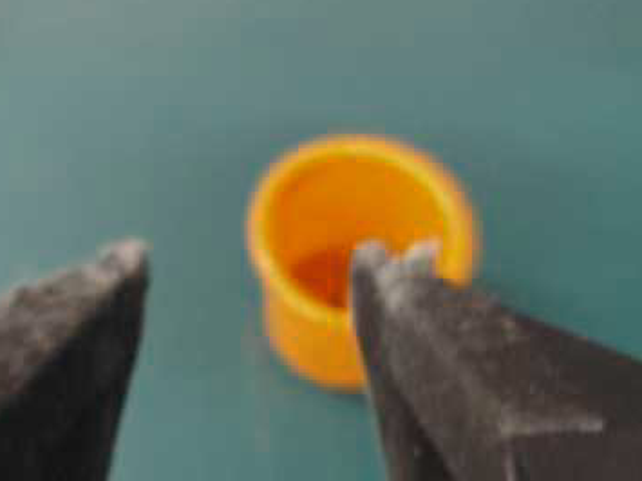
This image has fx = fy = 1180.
Looking at this photo, would you say the surface at 203,62 is nearer to the camera than the surface at 387,149? Write 1 for yes and 0 for no. -> 0
Please compare the surface at 311,210 and the surface at 236,18 and say which is nearer to the camera. Use a full sentence. -> Of the surface at 311,210 and the surface at 236,18, the shallower in depth is the surface at 311,210.
how far is the surface at 395,217 from the surface at 387,149 in real life
Use a full sentence. -> The direct distance between the surface at 387,149 and the surface at 395,217 works out to 2.8 cm.
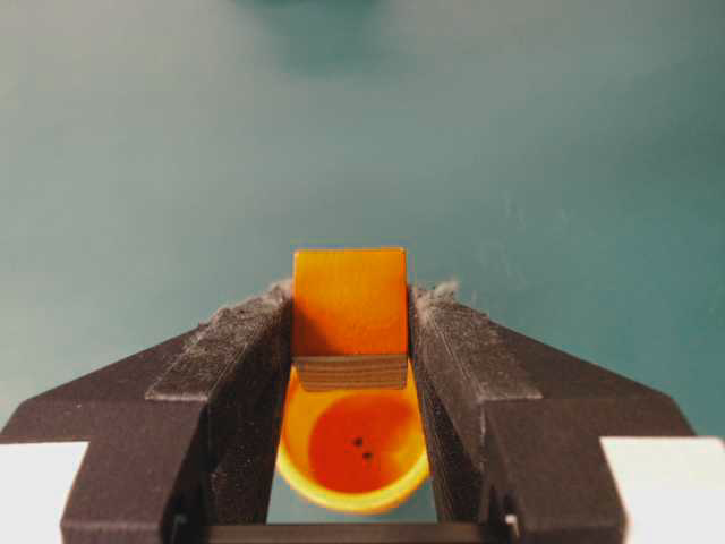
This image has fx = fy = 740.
Looking at this photo, would you say the surface at 300,68 is nearer to the camera than the surface at 212,298? Write 1 for yes and 0 for no. -> 0
how far is the surface at 691,116 from the surface at 212,298 in real life
Use a full sentence. -> The direct distance between the surface at 212,298 and the surface at 691,116 works out to 24.5 cm.
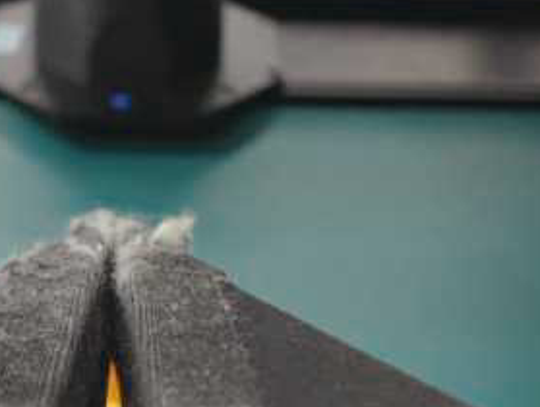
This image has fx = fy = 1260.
Looking at this photo, would you say the surface at 364,223 is nearer to the camera than the surface at 467,92? Write 1 for yes and 0 for no. -> 1
how far is the surface at 347,187 from the surface at 43,231 in real life
Use a full sentence. -> The direct distance between the surface at 43,231 and the surface at 347,187 works out to 18.7 cm.
